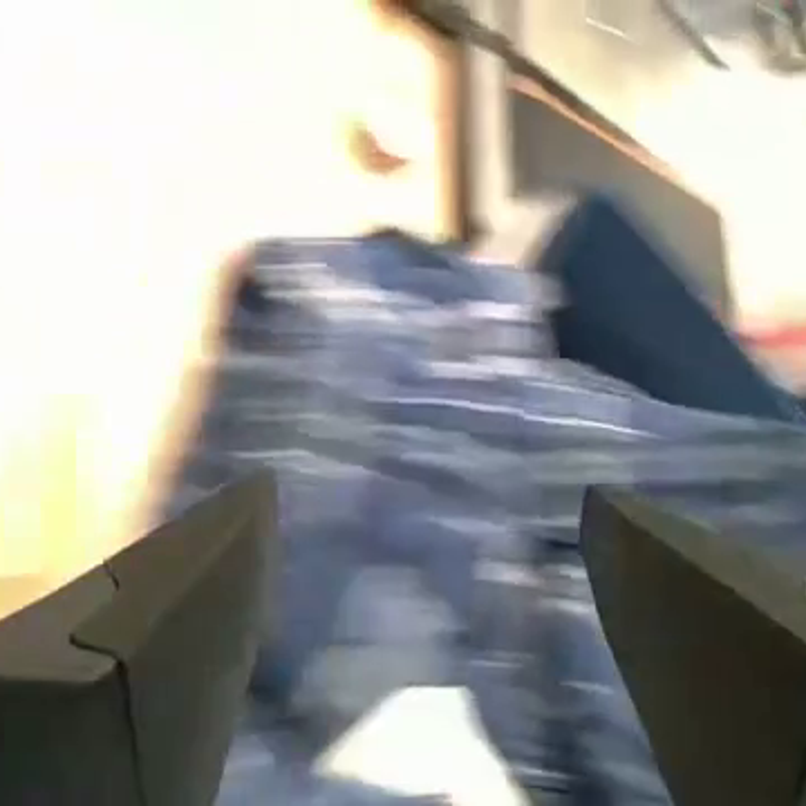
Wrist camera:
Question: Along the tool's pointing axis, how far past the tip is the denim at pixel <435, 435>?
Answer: I'd say 7.2 cm.

